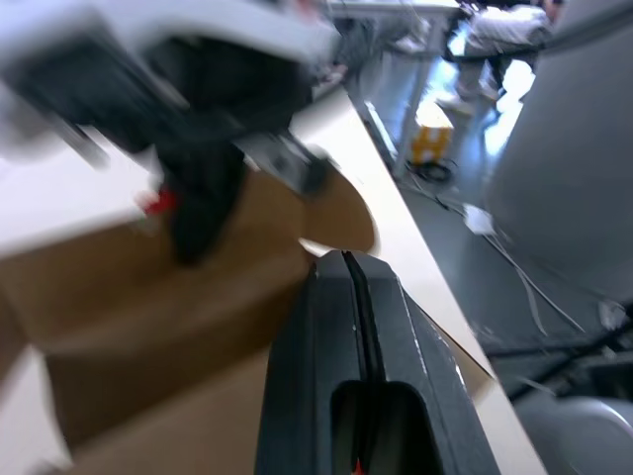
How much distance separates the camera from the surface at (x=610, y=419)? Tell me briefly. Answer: Roughly 13.0 inches from the viewpoint.
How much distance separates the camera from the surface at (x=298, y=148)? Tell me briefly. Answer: Roughly 5.6 inches from the viewpoint.
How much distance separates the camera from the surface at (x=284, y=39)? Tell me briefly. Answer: Roughly 4.6 inches from the viewpoint.
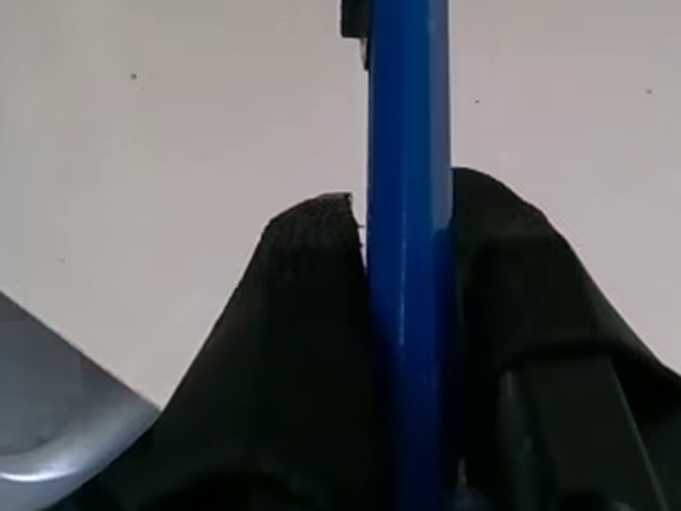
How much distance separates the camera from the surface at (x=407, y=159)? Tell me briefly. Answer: Roughly 2.9 inches from the viewpoint.
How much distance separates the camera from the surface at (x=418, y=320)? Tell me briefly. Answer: Roughly 2.8 inches from the viewpoint.
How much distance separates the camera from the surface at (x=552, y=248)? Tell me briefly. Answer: Roughly 2.9 inches from the viewpoint.
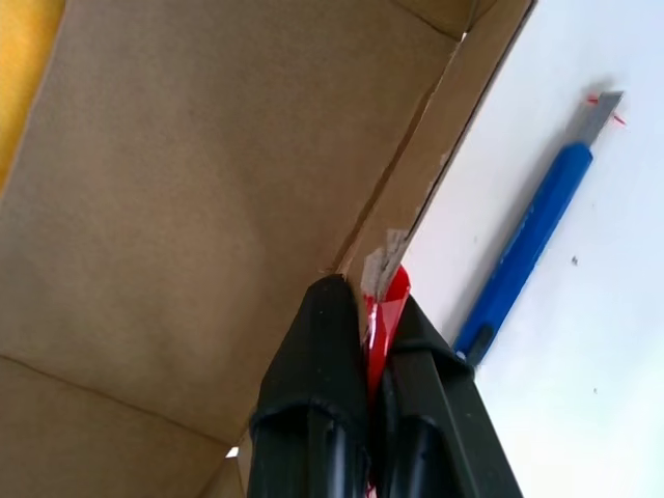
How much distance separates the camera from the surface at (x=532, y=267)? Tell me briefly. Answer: Roughly 7.3 inches from the viewpoint.
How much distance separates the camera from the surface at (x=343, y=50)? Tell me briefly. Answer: Roughly 5.8 inches from the viewpoint.
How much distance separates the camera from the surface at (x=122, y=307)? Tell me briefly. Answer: Roughly 6.5 inches from the viewpoint.
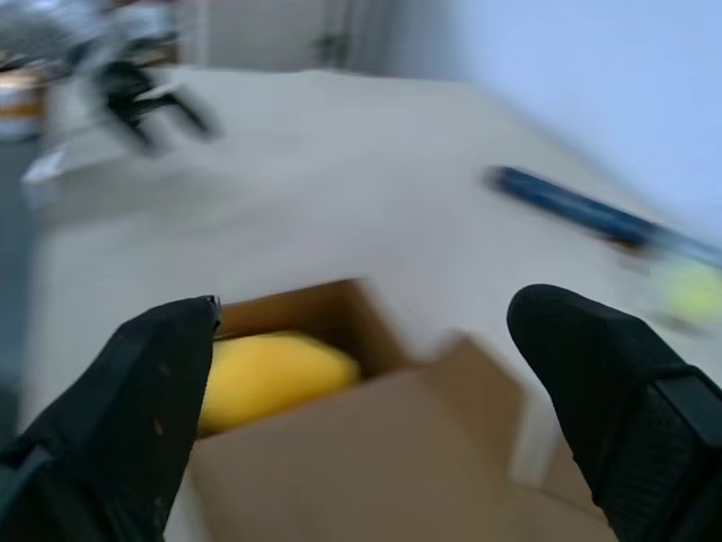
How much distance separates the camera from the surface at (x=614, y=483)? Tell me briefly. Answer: Roughly 2.7 inches from the viewpoint.
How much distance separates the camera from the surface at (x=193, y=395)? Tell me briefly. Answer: Roughly 3.3 inches from the viewpoint.
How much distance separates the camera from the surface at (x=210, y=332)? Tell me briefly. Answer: Roughly 3.9 inches from the viewpoint.
